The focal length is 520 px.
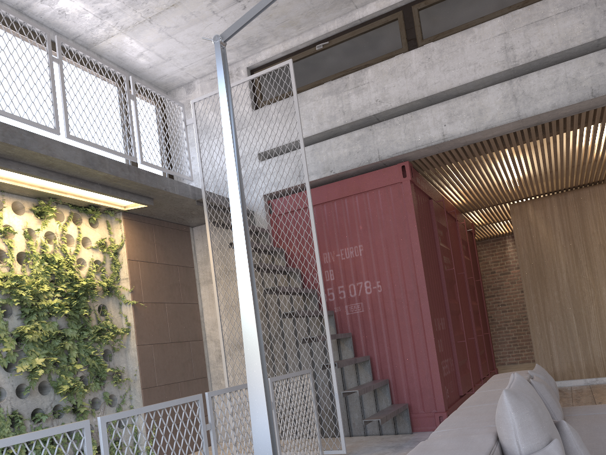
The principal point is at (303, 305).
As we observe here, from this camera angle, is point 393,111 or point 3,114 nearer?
point 3,114

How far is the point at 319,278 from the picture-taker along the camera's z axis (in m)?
5.28

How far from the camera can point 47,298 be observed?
5.24 m

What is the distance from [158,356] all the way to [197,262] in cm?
158

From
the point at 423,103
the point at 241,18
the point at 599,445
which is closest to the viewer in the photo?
the point at 241,18

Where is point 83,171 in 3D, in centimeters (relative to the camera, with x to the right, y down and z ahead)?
(-201, -123, 475)

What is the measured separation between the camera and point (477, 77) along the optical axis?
556cm

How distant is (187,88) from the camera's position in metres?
7.34

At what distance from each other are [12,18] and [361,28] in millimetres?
3830

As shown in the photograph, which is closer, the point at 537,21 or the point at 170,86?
the point at 537,21

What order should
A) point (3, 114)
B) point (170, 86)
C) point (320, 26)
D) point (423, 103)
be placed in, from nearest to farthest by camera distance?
point (3, 114) < point (423, 103) < point (320, 26) < point (170, 86)

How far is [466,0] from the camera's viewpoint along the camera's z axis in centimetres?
571

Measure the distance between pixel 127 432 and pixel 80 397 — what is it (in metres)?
0.82

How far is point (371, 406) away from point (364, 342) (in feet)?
2.46

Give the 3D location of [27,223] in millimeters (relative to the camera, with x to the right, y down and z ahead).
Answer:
(-2726, -818, 5135)

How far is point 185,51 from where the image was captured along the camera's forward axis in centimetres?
658

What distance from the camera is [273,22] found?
6.22 meters

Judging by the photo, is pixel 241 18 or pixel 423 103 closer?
pixel 241 18

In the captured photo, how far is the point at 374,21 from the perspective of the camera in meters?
6.18

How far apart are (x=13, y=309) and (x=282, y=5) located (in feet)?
14.4

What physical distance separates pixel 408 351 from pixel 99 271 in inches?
145

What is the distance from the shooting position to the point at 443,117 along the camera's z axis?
5714mm

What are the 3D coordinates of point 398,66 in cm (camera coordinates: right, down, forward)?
(110, -274, 595)
